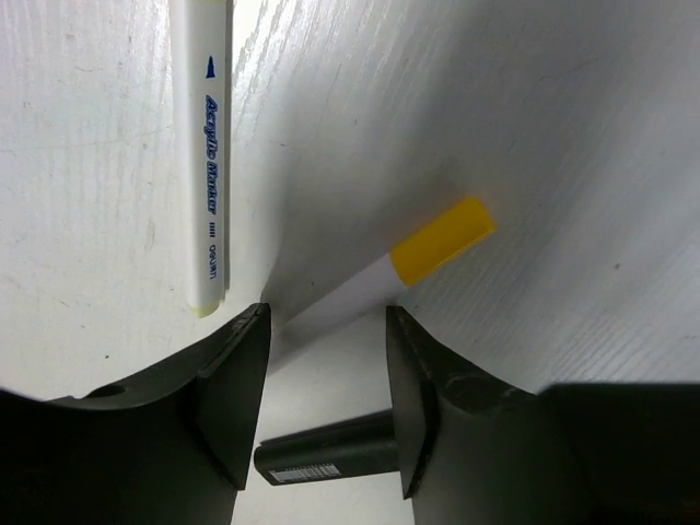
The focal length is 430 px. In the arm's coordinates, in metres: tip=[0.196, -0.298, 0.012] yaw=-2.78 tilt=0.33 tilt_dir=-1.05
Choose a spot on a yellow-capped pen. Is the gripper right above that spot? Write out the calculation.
Yellow-capped pen: at (438, 243)
Going straight down, the gripper lands at: (326, 313)
Offset right in the picture: about 0.035 m
Offset up in the picture: about 0.032 m
Picture right, in the arm's axes = (cos(yaw), sin(yaw)) = (cos(-2.78), sin(-2.78)) = (-0.935, -0.354)
Picture up, in the arm's axes = (-sin(yaw), cos(yaw)) = (0.354, -0.935)
Move = offset right * picture right + offset up * picture up = 0.035 * (-0.935, -0.354) + 0.032 * (0.354, -0.935) = (-0.021, -0.042) m
Target = tip + move = (0.196, -0.298) + (-0.021, -0.042) = (0.175, -0.340) m
Distance to move = sqrt((-0.021)^2 + (-0.042)^2) = 0.047 m
Lined up (within 0.02 m)? 0.047 >= 0.02, so no
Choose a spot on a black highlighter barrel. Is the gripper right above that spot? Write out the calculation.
Black highlighter barrel: at (328, 454)
Going straight down, the gripper lands at: (326, 313)
Offset right in the picture: about 0.000 m
Offset up in the picture: about -0.070 m
Picture right, in the arm's axes = (cos(yaw), sin(yaw)) = (cos(-2.78), sin(-2.78)) = (-0.935, -0.354)
Picture up, in the arm's axes = (-sin(yaw), cos(yaw)) = (0.354, -0.935)
Move = offset right * picture right + offset up * picture up = 0.000 * (-0.935, -0.354) + (-0.070) * (0.354, -0.935) = (-0.025, 0.065) m
Target = tip + move = (0.196, -0.298) + (-0.025, 0.065) = (0.171, -0.233) m
Distance to move = sqrt((-0.025)^2 + 0.065^2) = 0.070 m
Lined up (within 0.02 m)? 0.070 >= 0.02, so no
